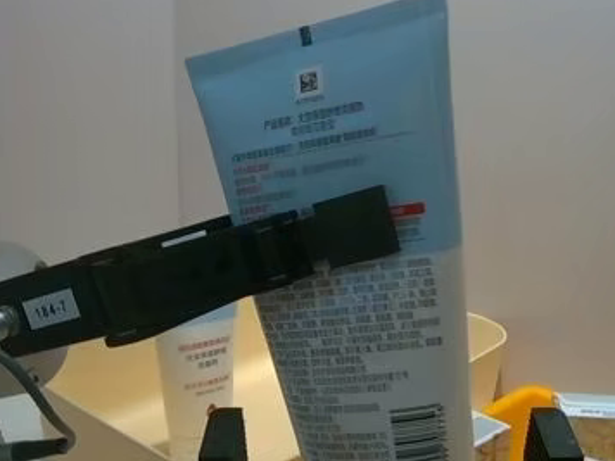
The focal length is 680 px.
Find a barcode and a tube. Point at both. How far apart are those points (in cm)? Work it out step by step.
Barcode: at (418, 429), depth ≈ 18.7 cm
Tube: at (327, 109), depth ≈ 17.2 cm
Difference in the image plane ≈ 8.7 cm
Depth difference = 18.7 − 17.2 = 1.5 cm
Total distance = √(difference in the image plane² + depth difference²) = √(8.7² + 1.5²) = 8.8 cm
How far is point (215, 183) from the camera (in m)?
0.886
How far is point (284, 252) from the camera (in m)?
0.172
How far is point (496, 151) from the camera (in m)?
0.580
